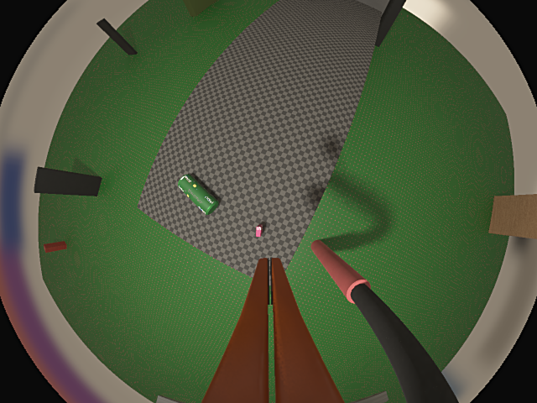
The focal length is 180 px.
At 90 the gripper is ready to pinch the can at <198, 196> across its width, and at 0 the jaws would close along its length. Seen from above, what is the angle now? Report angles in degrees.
around 42 degrees
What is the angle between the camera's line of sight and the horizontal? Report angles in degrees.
around 87 degrees
